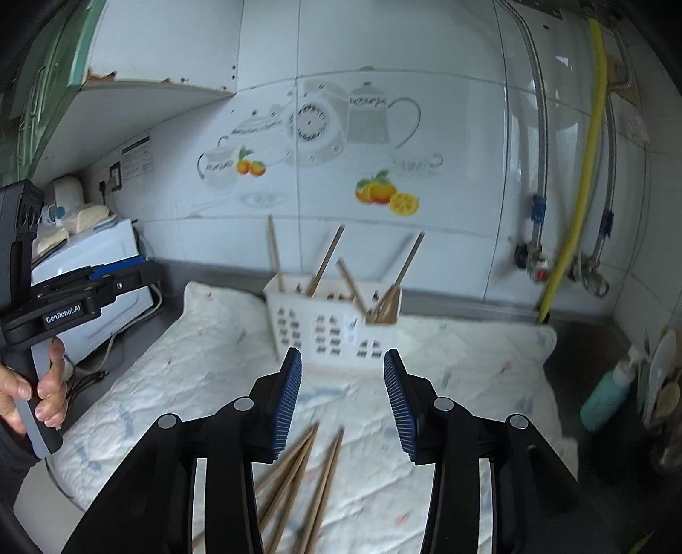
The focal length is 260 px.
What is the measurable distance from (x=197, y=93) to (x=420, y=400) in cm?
49.4

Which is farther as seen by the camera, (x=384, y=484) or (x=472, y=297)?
(x=472, y=297)

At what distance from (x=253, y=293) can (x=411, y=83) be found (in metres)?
0.47

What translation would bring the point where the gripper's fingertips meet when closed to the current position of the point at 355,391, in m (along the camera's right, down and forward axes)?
(0.022, 0.119, 0.251)

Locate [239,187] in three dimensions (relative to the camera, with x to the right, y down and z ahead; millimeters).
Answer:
(-190, -192, 441)

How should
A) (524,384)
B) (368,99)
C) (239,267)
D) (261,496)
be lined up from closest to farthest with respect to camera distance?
(261,496) < (368,99) < (524,384) < (239,267)

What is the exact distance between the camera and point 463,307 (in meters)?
0.40

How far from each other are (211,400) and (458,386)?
394 mm

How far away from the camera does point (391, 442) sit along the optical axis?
29.8cm

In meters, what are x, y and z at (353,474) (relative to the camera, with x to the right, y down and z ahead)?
(0.016, 0.222, 0.258)

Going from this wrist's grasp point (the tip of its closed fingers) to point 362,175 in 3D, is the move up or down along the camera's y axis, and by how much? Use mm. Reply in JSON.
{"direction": "up", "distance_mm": 212}

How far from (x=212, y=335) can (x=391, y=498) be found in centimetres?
44.5

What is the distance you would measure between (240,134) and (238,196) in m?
0.12

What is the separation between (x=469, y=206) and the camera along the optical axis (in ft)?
1.14

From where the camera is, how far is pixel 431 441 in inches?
2.63

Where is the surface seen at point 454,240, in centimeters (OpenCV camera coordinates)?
(17.9, -7.8, 38.0)

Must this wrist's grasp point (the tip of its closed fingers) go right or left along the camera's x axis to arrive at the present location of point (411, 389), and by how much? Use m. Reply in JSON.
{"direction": "right", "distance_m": 0.025}

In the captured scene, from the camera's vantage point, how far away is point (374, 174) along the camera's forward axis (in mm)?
371

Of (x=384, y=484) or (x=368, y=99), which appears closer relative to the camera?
(x=384, y=484)

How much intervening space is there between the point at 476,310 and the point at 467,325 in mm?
29

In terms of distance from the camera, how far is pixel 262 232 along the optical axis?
1.550 feet

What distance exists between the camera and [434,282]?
1.386 ft

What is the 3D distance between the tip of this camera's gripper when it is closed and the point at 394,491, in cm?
23.2

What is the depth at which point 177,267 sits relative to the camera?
57.6cm

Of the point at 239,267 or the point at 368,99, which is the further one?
the point at 239,267

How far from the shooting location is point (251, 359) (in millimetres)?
439

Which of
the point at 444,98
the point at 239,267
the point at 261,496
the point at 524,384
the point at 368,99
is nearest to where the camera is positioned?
the point at 261,496
